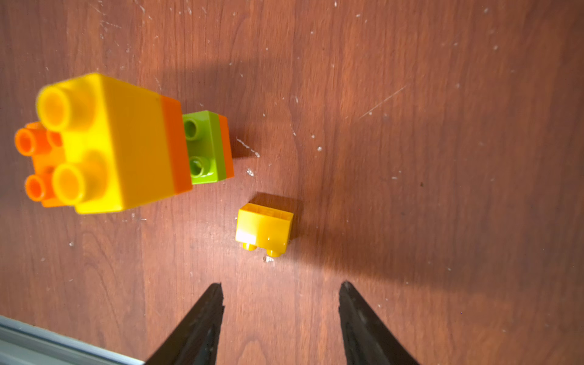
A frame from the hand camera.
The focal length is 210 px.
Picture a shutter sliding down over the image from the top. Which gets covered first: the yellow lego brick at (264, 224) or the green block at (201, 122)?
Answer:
the green block
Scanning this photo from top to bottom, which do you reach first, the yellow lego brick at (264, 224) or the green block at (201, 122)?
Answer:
the green block
